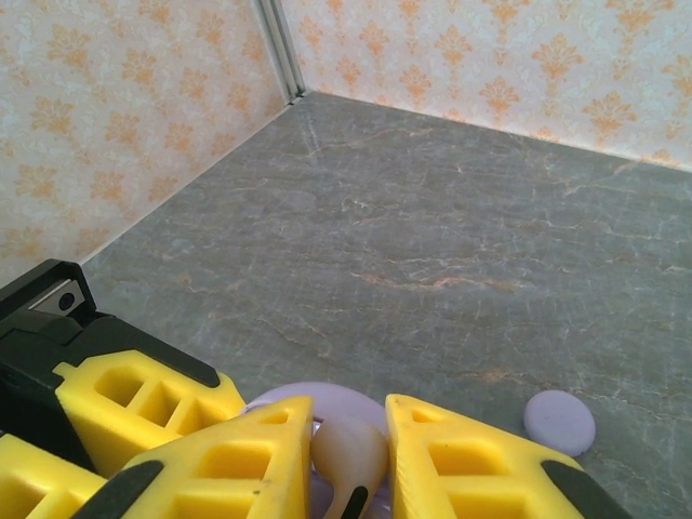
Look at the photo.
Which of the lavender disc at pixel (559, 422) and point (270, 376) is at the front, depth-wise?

lavender disc at pixel (559, 422)

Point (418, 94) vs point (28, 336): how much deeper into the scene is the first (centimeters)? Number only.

57.7

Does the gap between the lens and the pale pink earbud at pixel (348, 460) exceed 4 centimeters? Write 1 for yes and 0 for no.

1

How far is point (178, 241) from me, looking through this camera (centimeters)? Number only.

58.7

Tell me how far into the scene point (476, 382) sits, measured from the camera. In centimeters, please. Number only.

36.8

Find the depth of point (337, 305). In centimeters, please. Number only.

45.4

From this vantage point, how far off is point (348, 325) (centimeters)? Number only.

43.4

